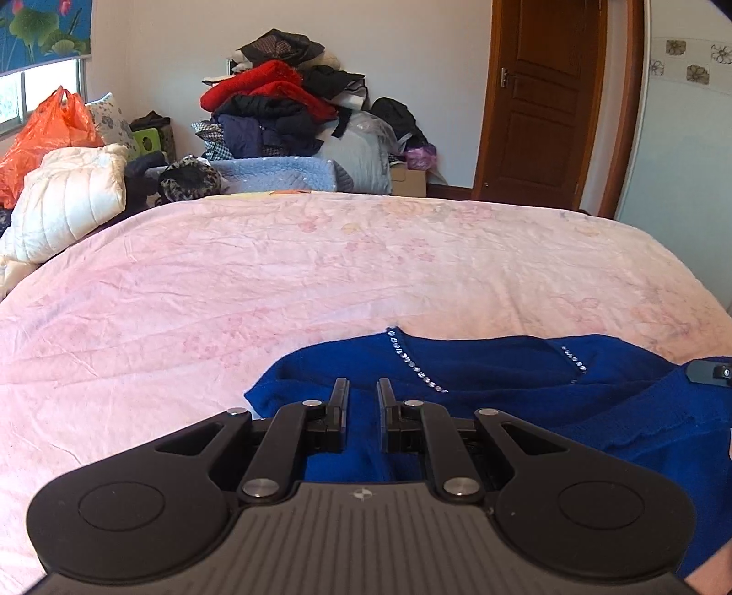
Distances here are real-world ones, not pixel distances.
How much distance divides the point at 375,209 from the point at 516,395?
16.91 inches

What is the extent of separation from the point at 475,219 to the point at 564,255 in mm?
170

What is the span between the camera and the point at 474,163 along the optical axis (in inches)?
85.36

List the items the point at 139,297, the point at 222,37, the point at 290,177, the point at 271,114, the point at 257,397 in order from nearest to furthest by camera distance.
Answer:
the point at 257,397 → the point at 139,297 → the point at 290,177 → the point at 271,114 → the point at 222,37

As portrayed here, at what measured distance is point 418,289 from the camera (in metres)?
0.396

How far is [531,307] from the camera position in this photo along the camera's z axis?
37.8 cm

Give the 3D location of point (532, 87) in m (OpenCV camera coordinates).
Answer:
(1.138, -1.453, 1.758)

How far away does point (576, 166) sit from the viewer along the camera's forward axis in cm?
204.7

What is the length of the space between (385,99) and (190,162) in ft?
5.463

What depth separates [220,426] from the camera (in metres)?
0.085

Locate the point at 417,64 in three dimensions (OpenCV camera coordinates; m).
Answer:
(0.353, -1.526, 1.782)

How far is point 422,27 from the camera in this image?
1.625m

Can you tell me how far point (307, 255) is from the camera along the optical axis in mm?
449

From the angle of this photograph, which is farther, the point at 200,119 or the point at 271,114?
the point at 200,119

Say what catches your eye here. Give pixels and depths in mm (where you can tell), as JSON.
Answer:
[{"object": "orange bag", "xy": [45, 132]}, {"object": "pink bedspread", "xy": [320, 274], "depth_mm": 415}, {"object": "small royal-blue knit sweater", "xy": [503, 366], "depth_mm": 297}, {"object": "wooden door", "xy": [544, 100], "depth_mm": 1803}]

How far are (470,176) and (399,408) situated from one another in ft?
8.004

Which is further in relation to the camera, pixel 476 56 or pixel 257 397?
pixel 476 56

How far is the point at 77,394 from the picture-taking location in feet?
0.773
